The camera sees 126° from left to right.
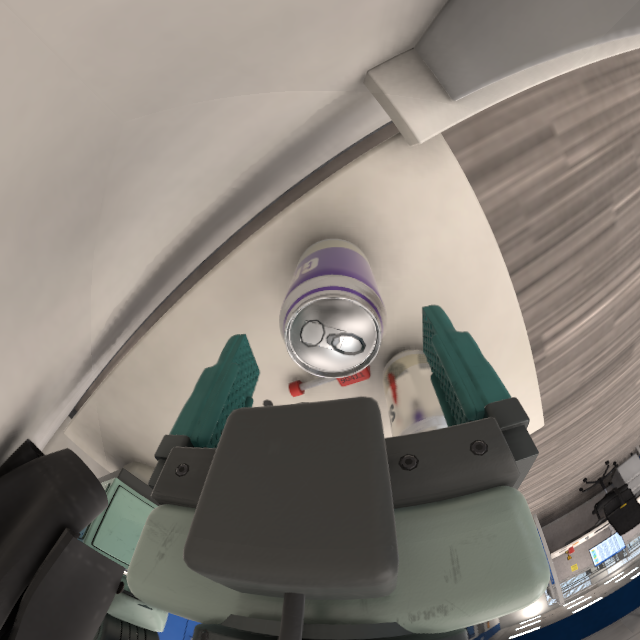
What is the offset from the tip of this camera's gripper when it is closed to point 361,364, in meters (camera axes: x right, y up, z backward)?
(0.016, -0.015, -0.016)

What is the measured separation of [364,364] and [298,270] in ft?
0.260

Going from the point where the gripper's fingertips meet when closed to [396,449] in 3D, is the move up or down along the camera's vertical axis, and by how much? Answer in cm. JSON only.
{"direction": "down", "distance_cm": 2.0}

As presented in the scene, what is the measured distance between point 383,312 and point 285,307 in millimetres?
57

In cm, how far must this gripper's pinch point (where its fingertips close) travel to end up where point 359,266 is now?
5.9

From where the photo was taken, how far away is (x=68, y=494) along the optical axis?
0.171m

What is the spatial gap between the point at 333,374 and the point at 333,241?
0.367 feet

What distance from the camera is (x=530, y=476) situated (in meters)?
2.062

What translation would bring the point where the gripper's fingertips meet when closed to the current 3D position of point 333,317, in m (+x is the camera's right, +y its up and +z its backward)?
(-0.001, 0.013, -0.001)

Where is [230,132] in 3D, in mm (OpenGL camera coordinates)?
(-45, 94, -121)

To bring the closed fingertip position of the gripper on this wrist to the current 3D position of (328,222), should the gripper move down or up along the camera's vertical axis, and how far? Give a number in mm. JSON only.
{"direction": "up", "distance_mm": 98}

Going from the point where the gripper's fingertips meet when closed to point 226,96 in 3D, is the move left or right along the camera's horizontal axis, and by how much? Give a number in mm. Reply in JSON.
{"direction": "left", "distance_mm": 43}

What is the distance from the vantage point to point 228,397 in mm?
123

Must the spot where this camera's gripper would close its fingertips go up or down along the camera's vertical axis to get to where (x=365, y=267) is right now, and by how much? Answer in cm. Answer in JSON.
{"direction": "up", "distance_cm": 4.8}

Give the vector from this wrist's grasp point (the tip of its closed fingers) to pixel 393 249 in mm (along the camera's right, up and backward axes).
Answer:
(59, 77, -99)

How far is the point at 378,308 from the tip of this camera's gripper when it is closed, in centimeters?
3.1

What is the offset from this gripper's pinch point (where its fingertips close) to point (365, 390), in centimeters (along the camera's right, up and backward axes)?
(4.6, -7.2, -18.1)

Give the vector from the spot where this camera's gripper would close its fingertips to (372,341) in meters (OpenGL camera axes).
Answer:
(0.022, 0.000, -0.008)

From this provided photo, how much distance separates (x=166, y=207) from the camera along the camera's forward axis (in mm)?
155

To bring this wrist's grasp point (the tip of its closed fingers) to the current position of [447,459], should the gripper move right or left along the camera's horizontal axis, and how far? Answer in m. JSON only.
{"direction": "right", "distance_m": 0.021}
